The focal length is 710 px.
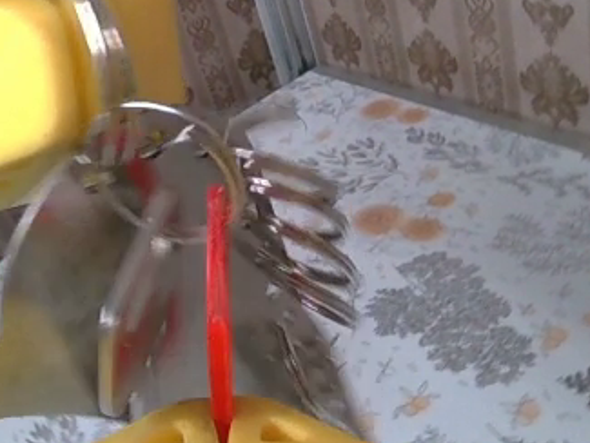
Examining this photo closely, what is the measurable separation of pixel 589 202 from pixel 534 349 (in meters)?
0.150

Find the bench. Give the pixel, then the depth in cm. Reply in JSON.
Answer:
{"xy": [570, 275], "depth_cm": 50.7}

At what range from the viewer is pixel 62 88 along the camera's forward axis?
2.91 inches

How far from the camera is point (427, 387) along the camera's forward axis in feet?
1.518

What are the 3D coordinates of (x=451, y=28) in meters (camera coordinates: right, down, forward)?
(0.152, -0.190, 0.704)

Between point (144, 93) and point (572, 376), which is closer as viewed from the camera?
point (144, 93)

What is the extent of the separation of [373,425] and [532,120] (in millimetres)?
368

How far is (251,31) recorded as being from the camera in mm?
882

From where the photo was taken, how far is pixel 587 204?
0.558 meters

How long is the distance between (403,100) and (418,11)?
0.300 feet

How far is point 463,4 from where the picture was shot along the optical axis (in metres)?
0.674

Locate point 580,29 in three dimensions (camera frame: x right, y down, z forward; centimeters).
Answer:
(23.1, -15.7, 59.5)

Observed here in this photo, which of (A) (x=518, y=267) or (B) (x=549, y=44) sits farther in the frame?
(B) (x=549, y=44)

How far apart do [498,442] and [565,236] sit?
17.9cm

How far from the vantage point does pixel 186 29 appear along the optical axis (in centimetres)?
82.3

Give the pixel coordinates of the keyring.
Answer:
(231,177)

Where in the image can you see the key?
(216, 275)

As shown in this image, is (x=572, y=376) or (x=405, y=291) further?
(x=405, y=291)

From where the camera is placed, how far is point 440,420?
1.450ft

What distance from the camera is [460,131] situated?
0.676m
